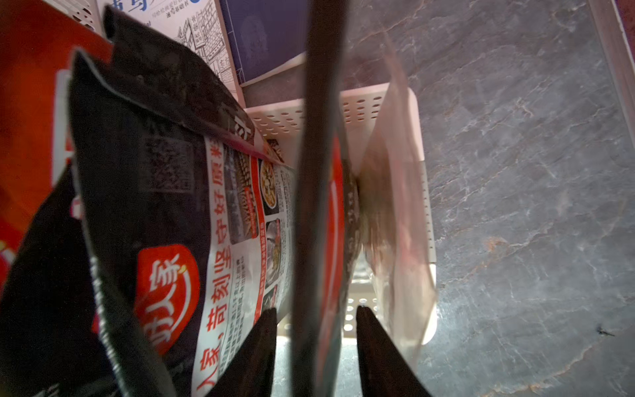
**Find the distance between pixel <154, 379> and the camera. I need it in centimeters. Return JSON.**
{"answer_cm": 8.6}

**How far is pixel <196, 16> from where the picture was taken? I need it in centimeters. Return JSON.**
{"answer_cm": 29.7}

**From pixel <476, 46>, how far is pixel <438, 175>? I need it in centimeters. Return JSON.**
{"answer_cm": 13.9}

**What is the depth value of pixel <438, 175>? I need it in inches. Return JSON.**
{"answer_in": 10.2}

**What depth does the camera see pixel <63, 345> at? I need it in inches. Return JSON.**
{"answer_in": 3.1}

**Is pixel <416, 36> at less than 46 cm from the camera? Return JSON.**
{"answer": true}

